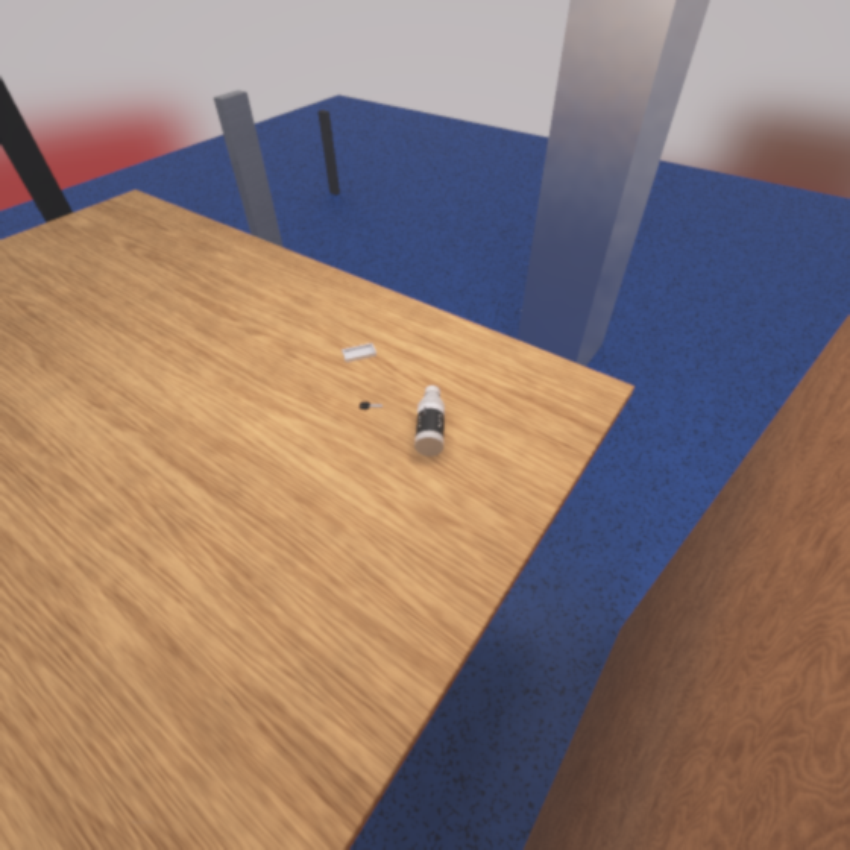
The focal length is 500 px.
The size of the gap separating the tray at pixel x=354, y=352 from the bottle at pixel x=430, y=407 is 0.176 m.
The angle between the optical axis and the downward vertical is 43 deg.
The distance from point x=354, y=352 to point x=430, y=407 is 0.278 m.
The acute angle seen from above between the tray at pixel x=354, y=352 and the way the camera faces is 71 deg.
